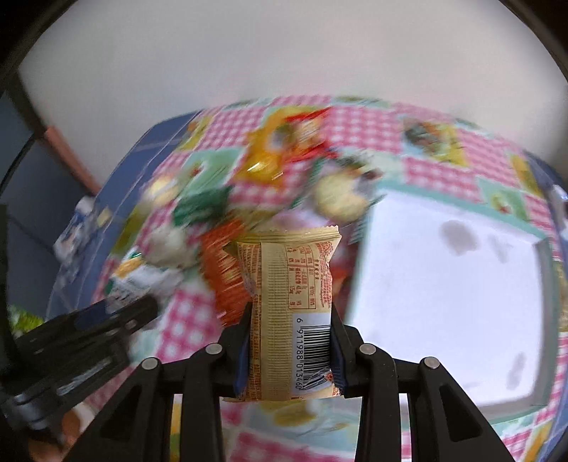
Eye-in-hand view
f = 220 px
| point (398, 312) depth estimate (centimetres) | 18 |
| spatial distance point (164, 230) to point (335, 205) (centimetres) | 22 |
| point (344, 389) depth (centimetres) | 6 |
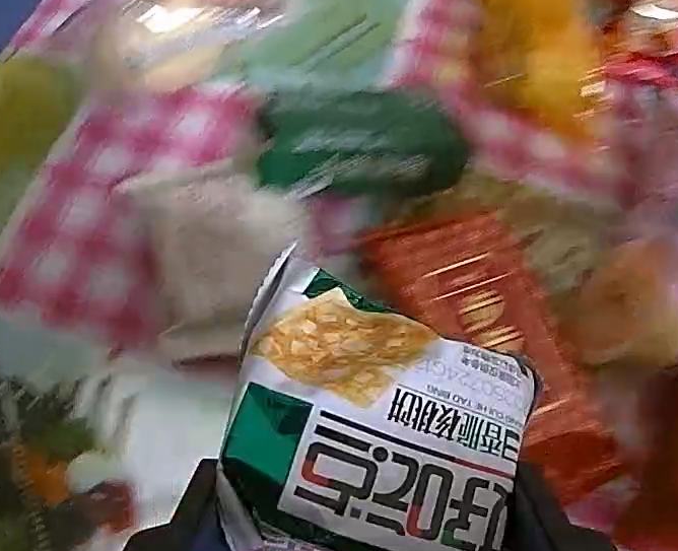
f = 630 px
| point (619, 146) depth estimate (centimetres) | 27 |
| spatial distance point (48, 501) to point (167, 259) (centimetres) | 9 |
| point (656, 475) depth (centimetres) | 19 |
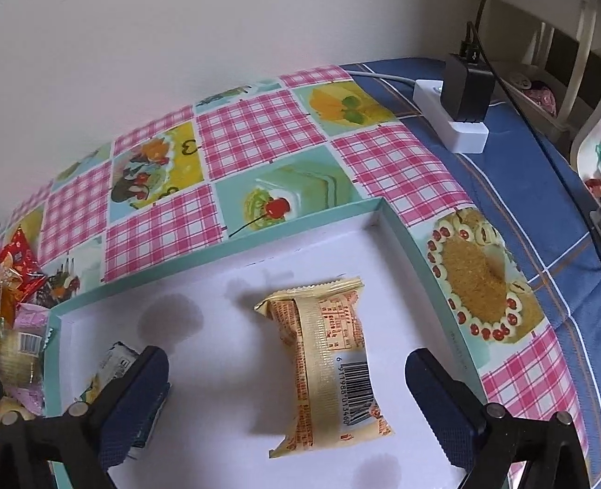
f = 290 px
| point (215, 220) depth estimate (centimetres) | 24 |
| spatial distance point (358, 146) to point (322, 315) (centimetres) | 19 |
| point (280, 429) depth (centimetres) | 14 |
